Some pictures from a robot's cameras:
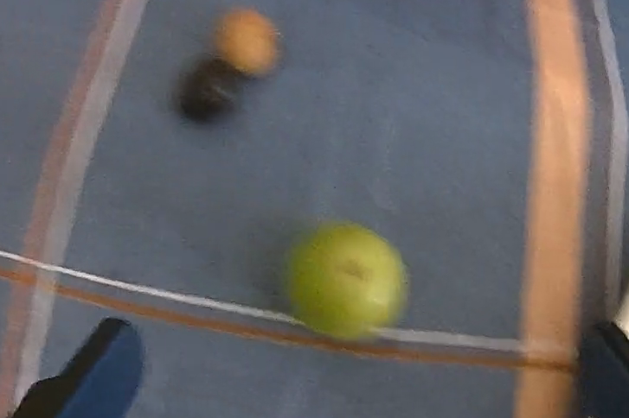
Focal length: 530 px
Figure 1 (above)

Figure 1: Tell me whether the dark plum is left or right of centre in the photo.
left

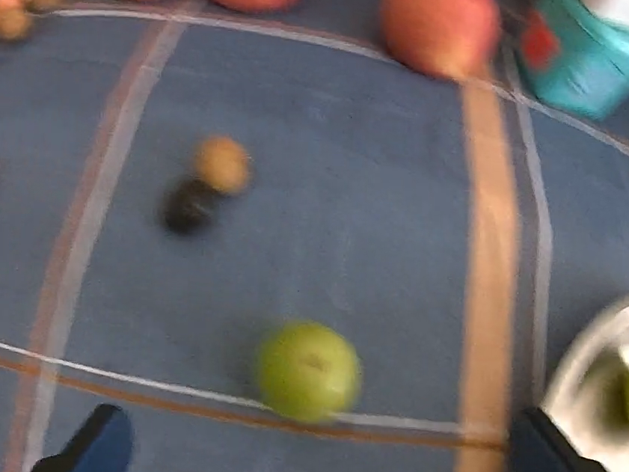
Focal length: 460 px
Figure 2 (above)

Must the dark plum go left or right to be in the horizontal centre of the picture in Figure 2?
right

